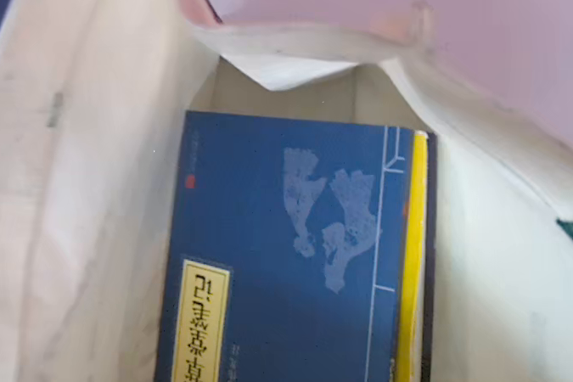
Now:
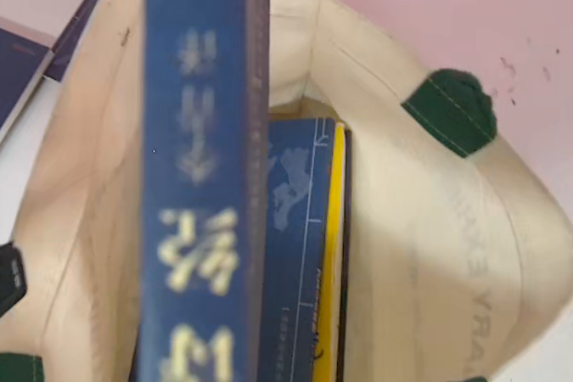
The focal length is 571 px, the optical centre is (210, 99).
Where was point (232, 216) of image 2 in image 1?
moved
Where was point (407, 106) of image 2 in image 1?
[572, 231]
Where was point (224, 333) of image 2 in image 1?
moved
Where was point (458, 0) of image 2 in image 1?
out of view
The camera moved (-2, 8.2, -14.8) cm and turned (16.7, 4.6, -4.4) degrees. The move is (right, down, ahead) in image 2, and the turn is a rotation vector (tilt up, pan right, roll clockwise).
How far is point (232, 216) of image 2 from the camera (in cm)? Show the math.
Match in image 1: it moved, so can't triangulate
Depth ≈ 5.3 cm
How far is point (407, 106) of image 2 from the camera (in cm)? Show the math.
Match in image 1: (572, 231)
Lens distortion: small, but non-square pixels can throw off triangulation
Depth ≈ 30.0 cm
